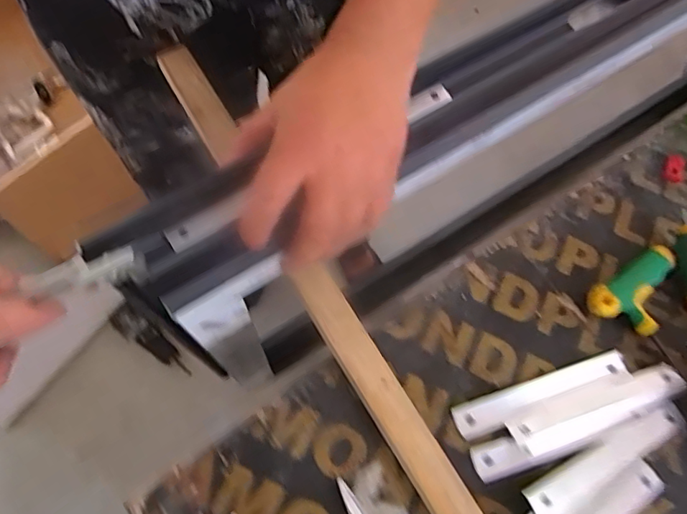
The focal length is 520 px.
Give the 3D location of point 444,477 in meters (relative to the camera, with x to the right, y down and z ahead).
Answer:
(0.066, 0.144, 0.340)

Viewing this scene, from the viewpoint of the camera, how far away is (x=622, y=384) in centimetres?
38.8

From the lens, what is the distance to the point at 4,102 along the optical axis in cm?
131.5

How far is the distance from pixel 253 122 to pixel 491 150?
117.7 cm

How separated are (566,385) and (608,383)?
0.108 ft

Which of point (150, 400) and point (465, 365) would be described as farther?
point (150, 400)

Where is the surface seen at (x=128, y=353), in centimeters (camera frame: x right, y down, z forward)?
(-47.6, 21.4, 115.3)

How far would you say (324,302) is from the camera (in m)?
0.369

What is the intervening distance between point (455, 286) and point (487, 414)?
0.314ft

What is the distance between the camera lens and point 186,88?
0.416 m

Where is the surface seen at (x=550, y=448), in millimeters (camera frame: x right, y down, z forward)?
(145, 134, 366)

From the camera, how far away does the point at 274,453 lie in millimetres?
350

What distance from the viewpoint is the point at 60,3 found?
0.424 meters

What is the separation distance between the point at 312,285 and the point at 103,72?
0.308m

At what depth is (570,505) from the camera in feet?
1.143

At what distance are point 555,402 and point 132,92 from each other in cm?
46.9

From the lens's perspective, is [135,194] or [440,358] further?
[135,194]

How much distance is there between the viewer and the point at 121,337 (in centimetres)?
117.4

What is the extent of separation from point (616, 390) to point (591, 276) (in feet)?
0.291

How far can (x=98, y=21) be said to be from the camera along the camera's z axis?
0.435 m

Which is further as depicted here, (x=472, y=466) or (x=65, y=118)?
(x=65, y=118)

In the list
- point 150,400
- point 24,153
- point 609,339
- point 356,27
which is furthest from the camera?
point 24,153

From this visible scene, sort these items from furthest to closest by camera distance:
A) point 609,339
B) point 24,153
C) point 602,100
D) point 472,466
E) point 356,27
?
1. point 602,100
2. point 24,153
3. point 609,339
4. point 472,466
5. point 356,27
